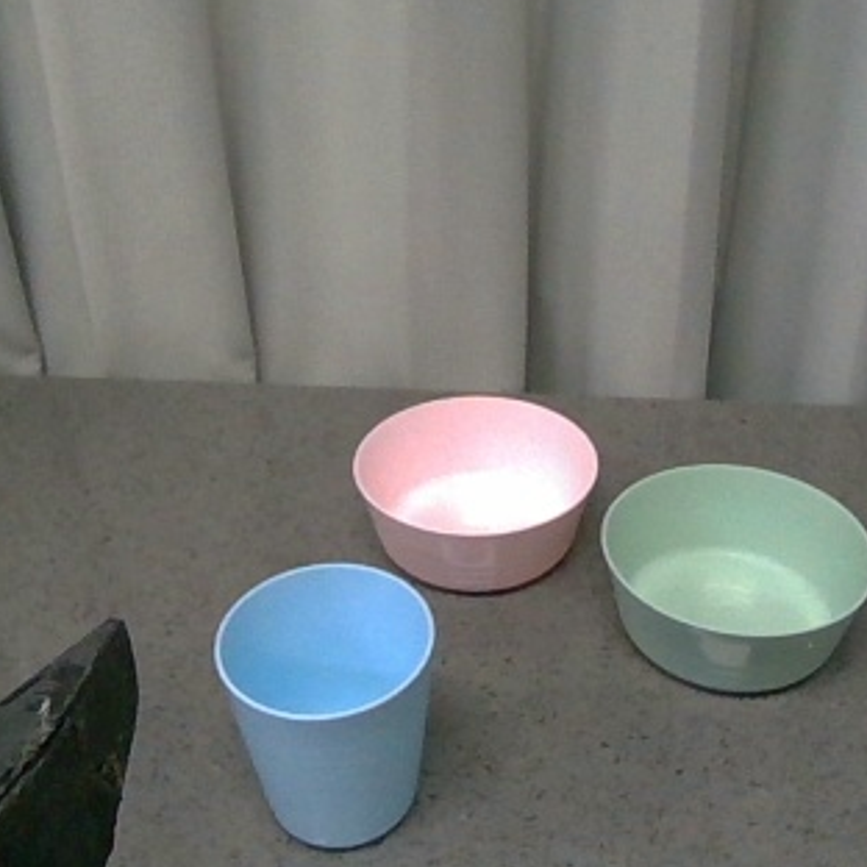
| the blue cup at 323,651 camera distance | 44 cm |
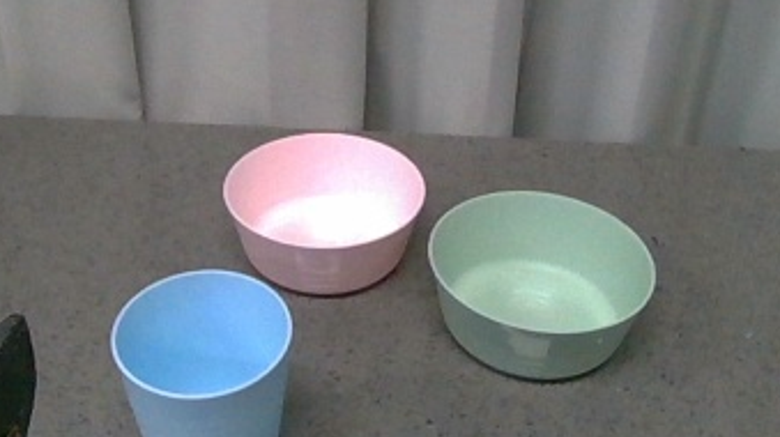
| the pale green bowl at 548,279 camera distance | 54 cm |
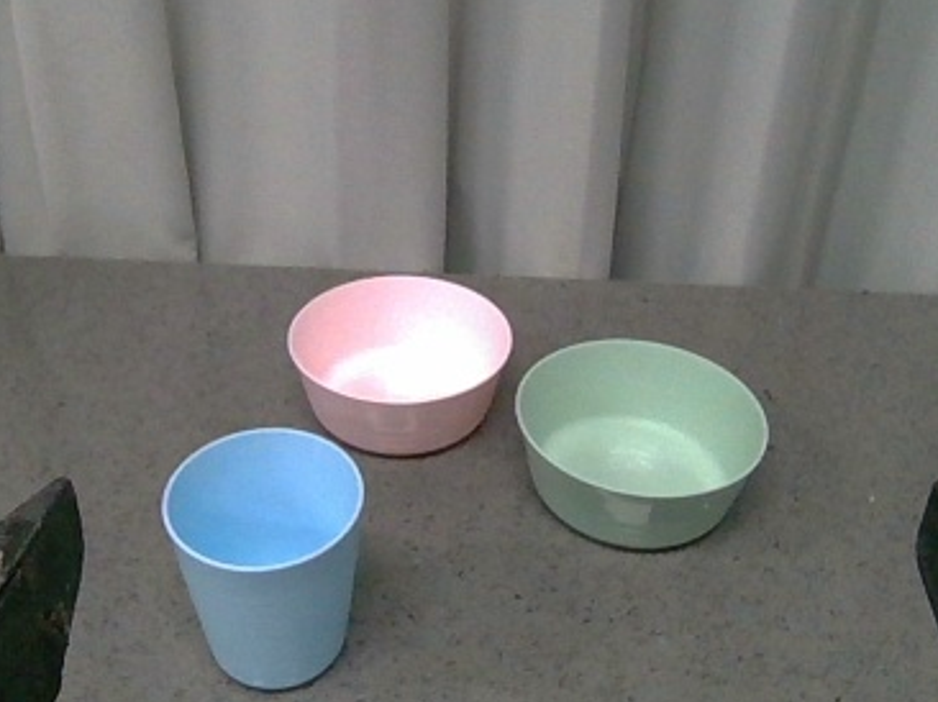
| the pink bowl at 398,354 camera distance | 61 cm |
